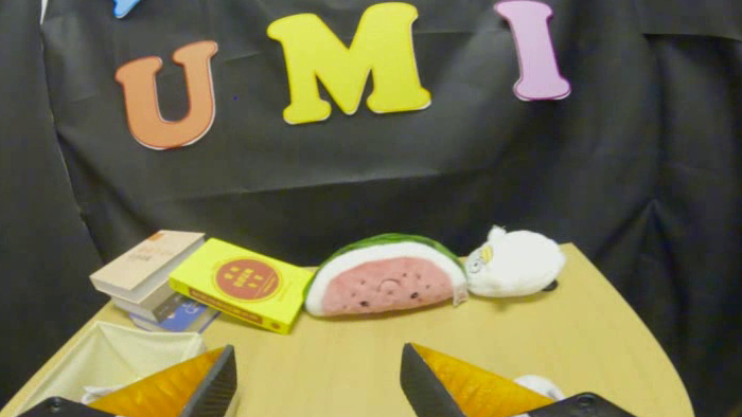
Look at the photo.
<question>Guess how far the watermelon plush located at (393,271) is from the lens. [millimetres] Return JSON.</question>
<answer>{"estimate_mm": 560}</answer>
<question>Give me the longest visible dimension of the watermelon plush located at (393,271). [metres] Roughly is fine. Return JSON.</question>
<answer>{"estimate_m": 0.27}</answer>
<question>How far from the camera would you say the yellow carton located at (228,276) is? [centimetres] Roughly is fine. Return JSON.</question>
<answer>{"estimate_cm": 63}</answer>
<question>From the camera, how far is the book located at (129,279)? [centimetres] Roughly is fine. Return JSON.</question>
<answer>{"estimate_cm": 61}</answer>
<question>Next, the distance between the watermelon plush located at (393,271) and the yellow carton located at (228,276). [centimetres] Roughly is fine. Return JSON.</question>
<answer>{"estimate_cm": 31}</answer>
